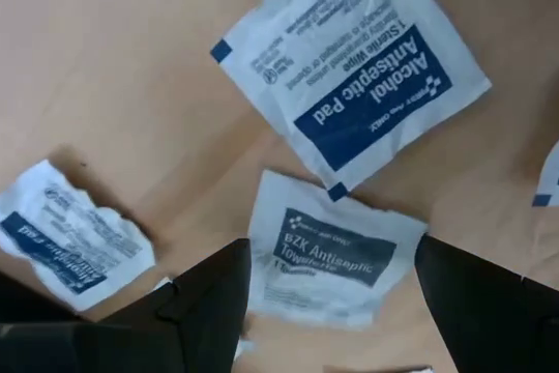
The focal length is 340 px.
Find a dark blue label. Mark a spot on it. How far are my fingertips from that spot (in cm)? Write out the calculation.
Where the fingertips would meet: pixel (330, 248), depth ≈ 11.0 cm
Dark blue label: pixel (402, 79), depth ≈ 8.0 cm
Forward = object depth − fingertip depth = 8.0 − 11.0 = -3.0 cm
Right of the fingertips ≈ 1.4 cm
Down from the fingertips ≈ -4.5 cm
Straight-line distance = √(forward² + right² + down²) = √((-3.0)² + 1.4² + (-4.5)²) = 5.6 cm
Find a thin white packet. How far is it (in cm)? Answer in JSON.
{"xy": [355, 70], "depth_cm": 7.9}
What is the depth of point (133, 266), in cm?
11.6
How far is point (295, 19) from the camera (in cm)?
7.5
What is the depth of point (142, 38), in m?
0.08
